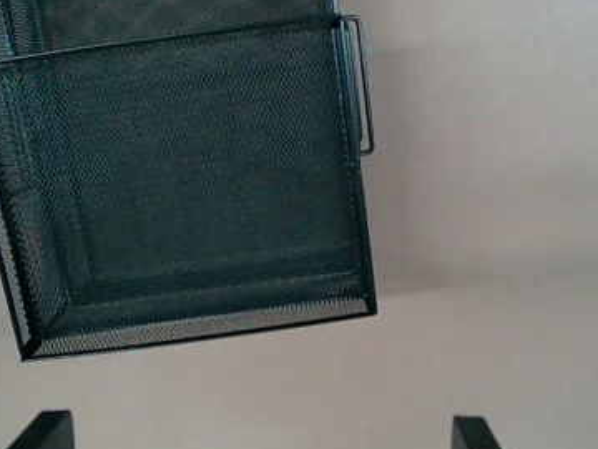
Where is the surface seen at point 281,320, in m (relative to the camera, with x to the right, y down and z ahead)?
(-0.012, 0.065, 0.447)

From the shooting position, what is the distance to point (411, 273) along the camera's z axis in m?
0.59

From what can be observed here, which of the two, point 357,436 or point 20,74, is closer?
point 20,74

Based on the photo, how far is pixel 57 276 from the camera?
0.52 m

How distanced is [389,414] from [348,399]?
0.04m

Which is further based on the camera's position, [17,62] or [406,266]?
[406,266]

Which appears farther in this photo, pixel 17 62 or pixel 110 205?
pixel 110 205

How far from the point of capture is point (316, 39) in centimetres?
42.3

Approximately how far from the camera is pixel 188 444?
2.073 feet

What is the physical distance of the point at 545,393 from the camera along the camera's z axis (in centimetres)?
62.1

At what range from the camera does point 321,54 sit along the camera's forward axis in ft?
1.43

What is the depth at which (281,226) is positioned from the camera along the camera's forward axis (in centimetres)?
54.7

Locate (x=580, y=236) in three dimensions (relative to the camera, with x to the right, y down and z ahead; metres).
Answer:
(0.258, 0.011, 0.583)

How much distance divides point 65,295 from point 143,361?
116 millimetres

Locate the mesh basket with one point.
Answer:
[175,145]

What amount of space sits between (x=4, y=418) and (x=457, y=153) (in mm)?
492

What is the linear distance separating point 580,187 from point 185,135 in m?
0.35

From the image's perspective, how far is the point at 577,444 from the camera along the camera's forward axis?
2.084 ft
